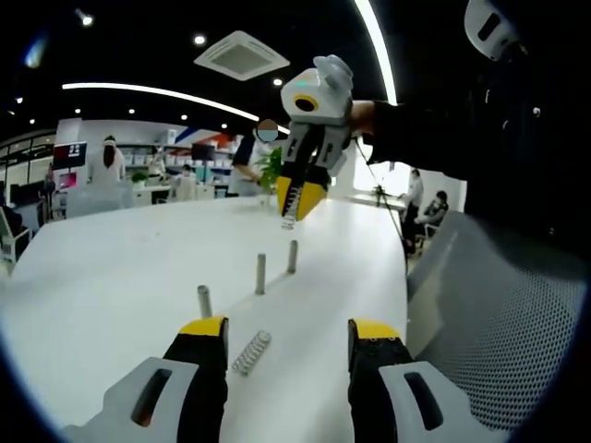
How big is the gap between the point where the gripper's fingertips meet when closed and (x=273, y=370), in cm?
7.7

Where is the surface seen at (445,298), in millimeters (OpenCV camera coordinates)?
(213, 98, 199)

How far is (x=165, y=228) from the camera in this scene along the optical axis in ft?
1.737

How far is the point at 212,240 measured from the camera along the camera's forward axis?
1.549ft

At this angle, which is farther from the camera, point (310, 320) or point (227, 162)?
point (227, 162)

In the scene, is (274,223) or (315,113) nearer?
(315,113)

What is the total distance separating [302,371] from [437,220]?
11.130 ft

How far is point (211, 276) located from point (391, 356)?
0.297m

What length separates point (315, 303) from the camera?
10.22 inches

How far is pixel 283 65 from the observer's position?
2.024m

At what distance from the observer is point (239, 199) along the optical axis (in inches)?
54.70

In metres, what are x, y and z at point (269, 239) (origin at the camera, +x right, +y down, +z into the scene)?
(-0.065, 0.030, 0.528)

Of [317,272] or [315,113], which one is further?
[317,272]

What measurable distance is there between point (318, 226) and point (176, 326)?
62.7cm

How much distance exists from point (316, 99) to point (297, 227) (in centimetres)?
54.3

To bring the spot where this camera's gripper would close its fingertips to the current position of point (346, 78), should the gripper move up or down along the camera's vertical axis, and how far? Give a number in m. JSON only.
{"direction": "up", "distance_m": 0.220}

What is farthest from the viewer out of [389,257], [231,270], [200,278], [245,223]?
[245,223]

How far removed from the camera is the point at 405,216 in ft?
9.981

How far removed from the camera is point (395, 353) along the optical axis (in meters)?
0.064

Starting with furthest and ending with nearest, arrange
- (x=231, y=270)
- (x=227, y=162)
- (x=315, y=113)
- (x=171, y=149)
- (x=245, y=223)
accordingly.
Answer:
(x=227, y=162) > (x=171, y=149) > (x=245, y=223) > (x=231, y=270) > (x=315, y=113)

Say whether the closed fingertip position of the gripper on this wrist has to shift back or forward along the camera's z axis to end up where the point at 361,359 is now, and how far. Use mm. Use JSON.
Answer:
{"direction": "back", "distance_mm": 51}

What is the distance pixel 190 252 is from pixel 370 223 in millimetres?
799

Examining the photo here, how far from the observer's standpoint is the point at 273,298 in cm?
26.1

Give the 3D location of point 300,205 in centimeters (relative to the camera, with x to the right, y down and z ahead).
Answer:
(0.9, -2.7, 23.0)

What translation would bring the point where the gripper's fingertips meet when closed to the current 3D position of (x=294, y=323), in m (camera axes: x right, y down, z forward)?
(-0.003, 0.054, 0.097)

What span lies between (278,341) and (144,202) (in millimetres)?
3000

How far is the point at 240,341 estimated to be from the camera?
173mm
